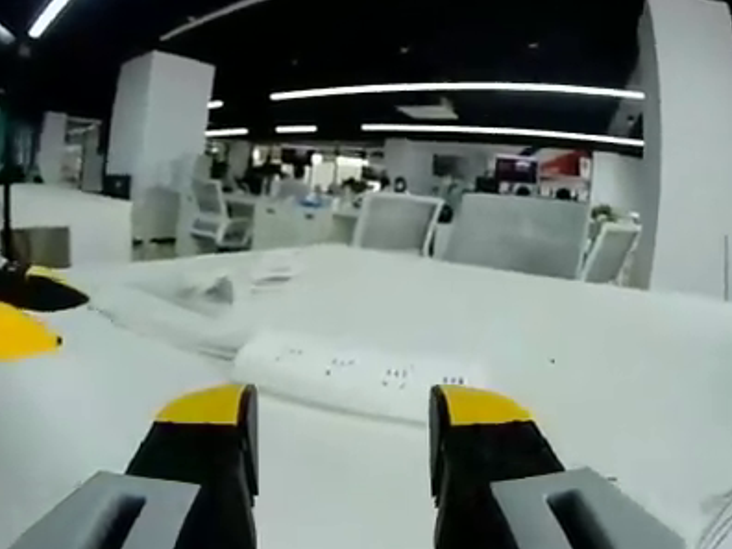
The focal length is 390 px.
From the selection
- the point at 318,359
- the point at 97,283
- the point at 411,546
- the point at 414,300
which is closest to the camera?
the point at 411,546

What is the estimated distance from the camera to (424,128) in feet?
13.44

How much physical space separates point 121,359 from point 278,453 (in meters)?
0.19

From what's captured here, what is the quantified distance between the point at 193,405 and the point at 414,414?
237 millimetres

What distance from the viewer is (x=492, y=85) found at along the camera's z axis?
3.70 m

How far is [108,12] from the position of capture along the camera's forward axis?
2762mm

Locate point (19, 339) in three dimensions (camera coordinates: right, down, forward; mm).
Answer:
(-175, 42, 140)

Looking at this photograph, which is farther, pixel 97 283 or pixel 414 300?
pixel 414 300

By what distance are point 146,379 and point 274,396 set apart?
0.11m

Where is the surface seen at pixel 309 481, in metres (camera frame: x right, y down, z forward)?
(-0.032, 0.129, 0.216)

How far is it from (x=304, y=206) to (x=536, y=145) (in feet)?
9.17

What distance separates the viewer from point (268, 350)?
34.8cm

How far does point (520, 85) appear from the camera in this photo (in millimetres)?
3633

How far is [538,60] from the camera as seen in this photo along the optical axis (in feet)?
10.90

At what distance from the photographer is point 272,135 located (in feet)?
14.58

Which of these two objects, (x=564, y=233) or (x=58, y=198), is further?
(x=58, y=198)

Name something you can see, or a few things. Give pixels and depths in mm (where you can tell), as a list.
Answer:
- white tabletop (627, 389): 345 mm
- coiled white cable (731, 522)

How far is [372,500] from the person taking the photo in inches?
8.11
